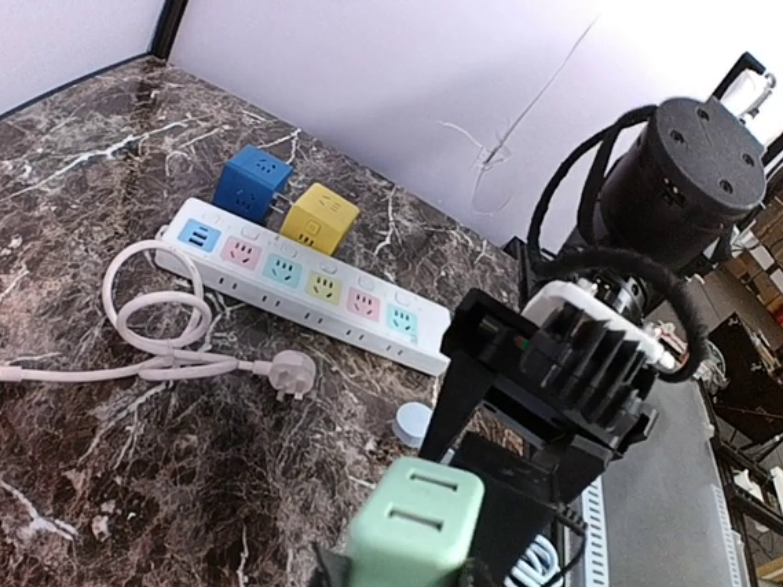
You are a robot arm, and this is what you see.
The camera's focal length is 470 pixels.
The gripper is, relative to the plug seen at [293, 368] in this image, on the right.
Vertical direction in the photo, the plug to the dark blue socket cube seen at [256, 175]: up.
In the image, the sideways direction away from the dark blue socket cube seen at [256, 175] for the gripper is right.
